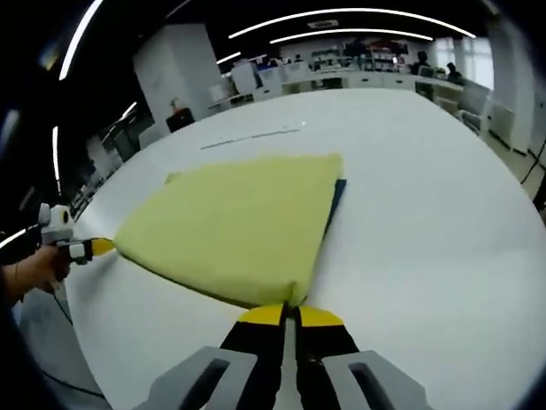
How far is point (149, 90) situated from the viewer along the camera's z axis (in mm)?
2223

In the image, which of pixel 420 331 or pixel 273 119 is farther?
pixel 273 119

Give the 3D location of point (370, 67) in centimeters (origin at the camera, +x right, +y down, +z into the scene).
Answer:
(265.1, -401.7, 376.6)

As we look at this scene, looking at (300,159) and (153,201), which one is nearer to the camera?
(300,159)

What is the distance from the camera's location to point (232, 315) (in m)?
0.126

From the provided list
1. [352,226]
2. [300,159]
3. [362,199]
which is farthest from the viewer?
[300,159]

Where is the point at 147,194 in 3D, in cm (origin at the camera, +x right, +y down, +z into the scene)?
(-32.0, -3.3, 40.1)

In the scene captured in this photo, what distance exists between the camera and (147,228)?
250mm

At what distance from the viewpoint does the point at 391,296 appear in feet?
0.331

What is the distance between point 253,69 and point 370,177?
250.3cm

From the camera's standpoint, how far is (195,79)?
7.477ft

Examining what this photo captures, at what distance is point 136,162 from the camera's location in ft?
3.086

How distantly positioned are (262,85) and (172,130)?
1.464 metres

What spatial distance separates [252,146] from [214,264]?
0.933 feet

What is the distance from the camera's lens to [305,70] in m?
1.816

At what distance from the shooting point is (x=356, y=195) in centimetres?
18.7

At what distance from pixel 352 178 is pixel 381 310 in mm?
155

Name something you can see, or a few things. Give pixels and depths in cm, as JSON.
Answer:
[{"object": "folded yellow garment", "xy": [235, 229], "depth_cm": 18.0}, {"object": "blue template", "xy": [335, 197], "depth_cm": 18.7}, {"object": "white table", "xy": [434, 220], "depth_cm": 12.9}]
